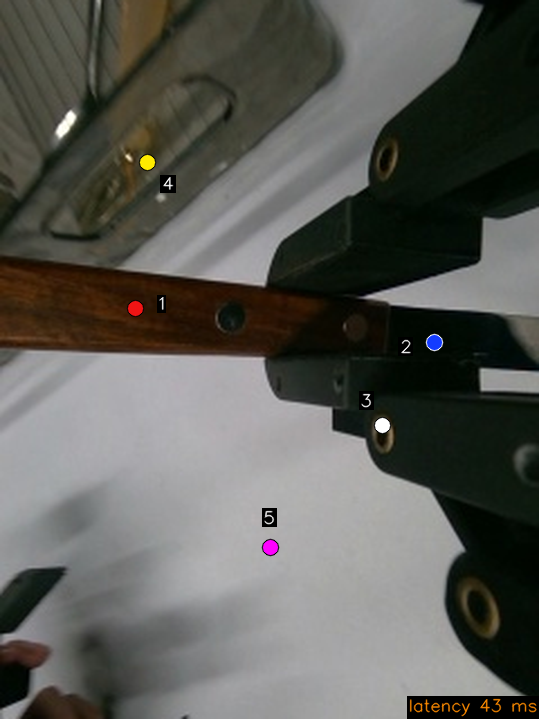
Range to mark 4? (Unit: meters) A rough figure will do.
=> 0.22
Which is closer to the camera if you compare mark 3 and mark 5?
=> mark 3
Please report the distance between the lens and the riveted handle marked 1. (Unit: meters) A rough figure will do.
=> 0.08
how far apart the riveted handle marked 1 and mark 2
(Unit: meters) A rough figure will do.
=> 0.05
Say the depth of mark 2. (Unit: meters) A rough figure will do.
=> 0.09
